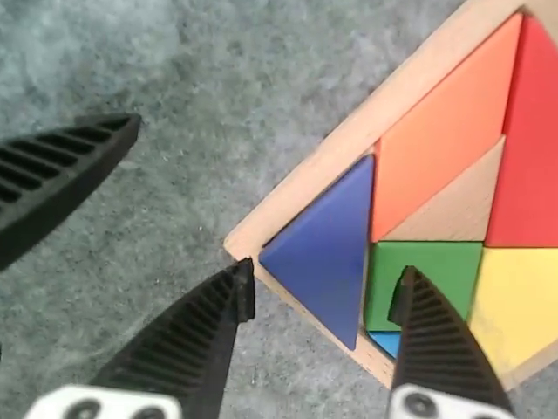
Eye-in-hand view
sensor-to-spot at (17, 390) distance = 16.6 centimetres
camera depth of the spot at (176, 26) = 12.0 centimetres
3D distance between the spot at (100, 145) and the spot at (254, 146) = 5.8 centimetres
the spot at (184, 113) distance to camera = 12.8 centimetres
